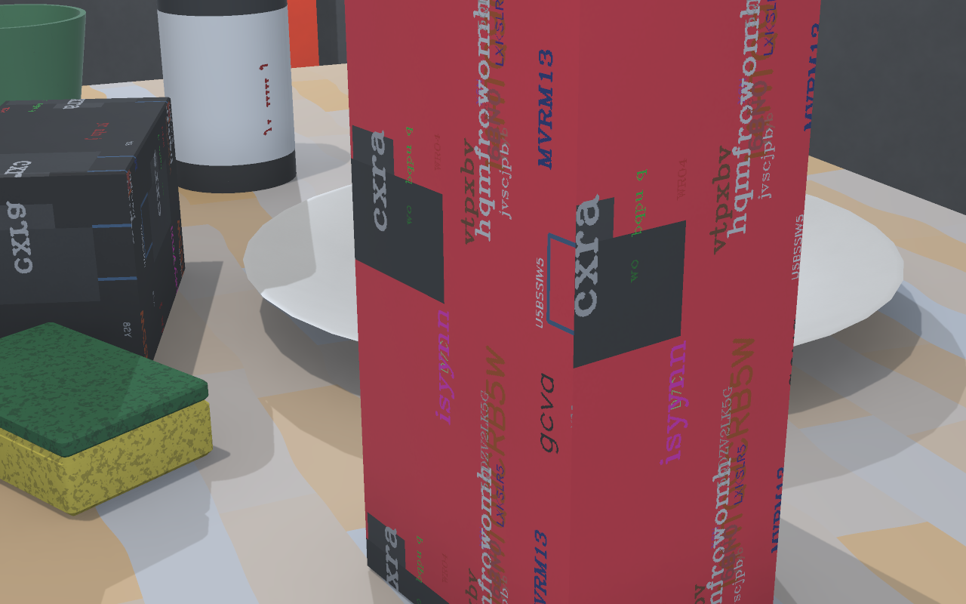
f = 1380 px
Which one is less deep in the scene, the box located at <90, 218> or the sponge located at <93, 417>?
The sponge.

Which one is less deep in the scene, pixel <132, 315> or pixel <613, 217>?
Pixel <613, 217>.

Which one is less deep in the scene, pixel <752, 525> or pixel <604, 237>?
Pixel <604, 237>.

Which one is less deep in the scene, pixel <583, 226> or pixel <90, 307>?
Pixel <583, 226>.

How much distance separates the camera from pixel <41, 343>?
~46.6 cm.

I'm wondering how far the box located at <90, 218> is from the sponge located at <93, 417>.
~9.4 cm.

